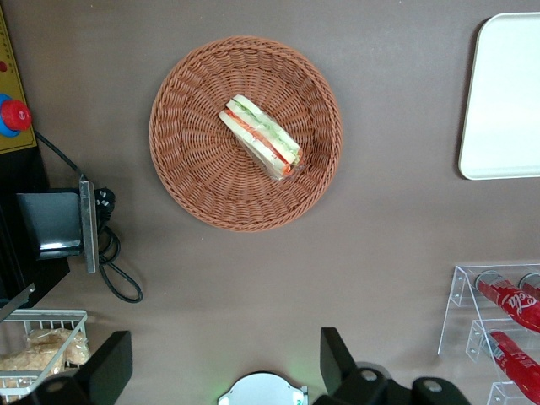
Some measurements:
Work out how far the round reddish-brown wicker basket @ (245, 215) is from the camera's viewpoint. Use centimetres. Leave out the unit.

55.5

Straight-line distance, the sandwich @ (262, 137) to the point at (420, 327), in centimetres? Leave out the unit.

53.7

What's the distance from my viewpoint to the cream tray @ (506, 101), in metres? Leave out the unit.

0.555

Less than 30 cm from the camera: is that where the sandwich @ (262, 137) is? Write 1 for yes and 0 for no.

0

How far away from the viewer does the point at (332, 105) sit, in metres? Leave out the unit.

0.489

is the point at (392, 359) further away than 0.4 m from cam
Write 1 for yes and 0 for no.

1

